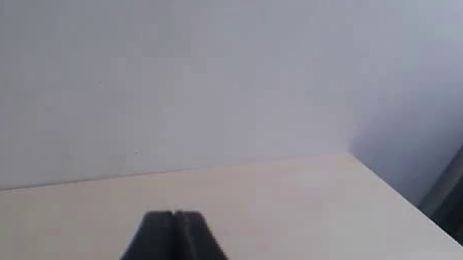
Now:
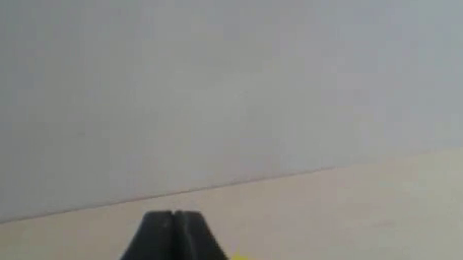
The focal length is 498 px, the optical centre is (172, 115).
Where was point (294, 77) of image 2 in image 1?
[152, 82]
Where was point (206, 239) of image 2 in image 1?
on the gripper
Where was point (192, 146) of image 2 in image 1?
[31, 145]
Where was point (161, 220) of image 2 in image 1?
on the gripper
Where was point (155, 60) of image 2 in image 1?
out of view
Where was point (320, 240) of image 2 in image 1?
hidden
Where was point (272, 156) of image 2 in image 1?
[120, 163]
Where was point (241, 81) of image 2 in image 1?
[95, 79]
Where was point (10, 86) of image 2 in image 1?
out of view
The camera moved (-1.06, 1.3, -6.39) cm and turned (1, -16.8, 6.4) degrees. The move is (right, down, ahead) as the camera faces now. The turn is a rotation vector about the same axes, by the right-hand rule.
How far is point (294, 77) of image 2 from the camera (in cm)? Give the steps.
In image 1: (152, 82)
Lens distortion: small
With the camera's turn undone = (152, 82) rotated by (-1, 16.8, -6.4) degrees = (297, 84)
Shift in y = 84 - 77 = 7 px, too small to triangulate
Estimated depth ~ 71.0 cm
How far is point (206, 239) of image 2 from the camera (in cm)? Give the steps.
In image 1: it moves with the camera, so can't triangulate
Estimated depth ~ 10.0 cm
